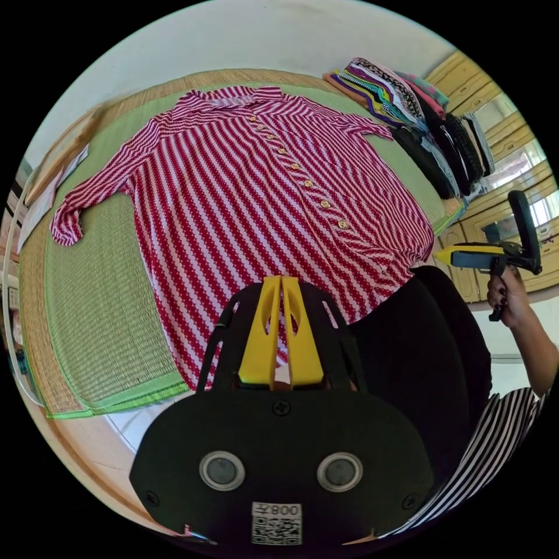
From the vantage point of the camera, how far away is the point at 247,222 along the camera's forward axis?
198mm

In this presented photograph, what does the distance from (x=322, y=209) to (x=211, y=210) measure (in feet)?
0.516

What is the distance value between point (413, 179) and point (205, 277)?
60.5 cm

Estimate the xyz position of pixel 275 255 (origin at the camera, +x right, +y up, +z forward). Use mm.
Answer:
(-9, 35, 197)

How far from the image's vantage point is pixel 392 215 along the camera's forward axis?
259mm

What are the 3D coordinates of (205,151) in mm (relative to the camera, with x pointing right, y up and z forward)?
(-129, 220, 200)

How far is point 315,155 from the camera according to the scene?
250mm

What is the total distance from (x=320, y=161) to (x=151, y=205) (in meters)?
0.289

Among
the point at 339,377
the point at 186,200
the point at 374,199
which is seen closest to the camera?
the point at 339,377

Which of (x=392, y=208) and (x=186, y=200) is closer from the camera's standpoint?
(x=186, y=200)

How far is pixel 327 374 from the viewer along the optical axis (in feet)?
0.207

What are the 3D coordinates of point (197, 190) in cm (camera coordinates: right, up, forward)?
(-12.0, 13.2, 19.0)

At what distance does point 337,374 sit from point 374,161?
0.461 meters

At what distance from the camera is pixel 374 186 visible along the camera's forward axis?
0.267 metres

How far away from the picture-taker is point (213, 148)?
0.205m

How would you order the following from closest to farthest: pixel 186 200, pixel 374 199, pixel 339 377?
pixel 339 377 → pixel 186 200 → pixel 374 199

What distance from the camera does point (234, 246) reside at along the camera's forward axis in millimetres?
189

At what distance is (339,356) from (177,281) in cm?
17.9

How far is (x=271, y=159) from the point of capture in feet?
0.749

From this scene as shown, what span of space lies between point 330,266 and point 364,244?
0.233 feet

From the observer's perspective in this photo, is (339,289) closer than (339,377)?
No

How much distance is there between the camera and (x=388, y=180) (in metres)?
0.295
